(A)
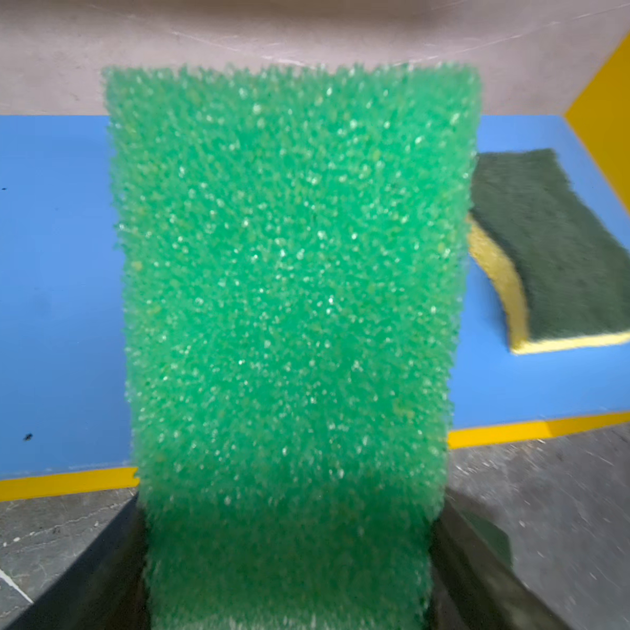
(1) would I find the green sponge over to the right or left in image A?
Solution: right
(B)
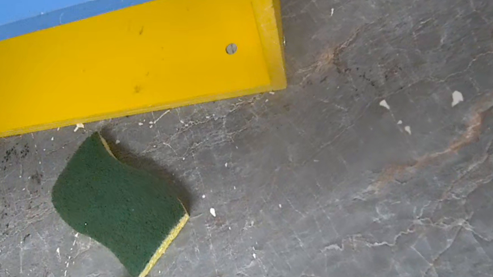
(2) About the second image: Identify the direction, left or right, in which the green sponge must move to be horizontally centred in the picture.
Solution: right
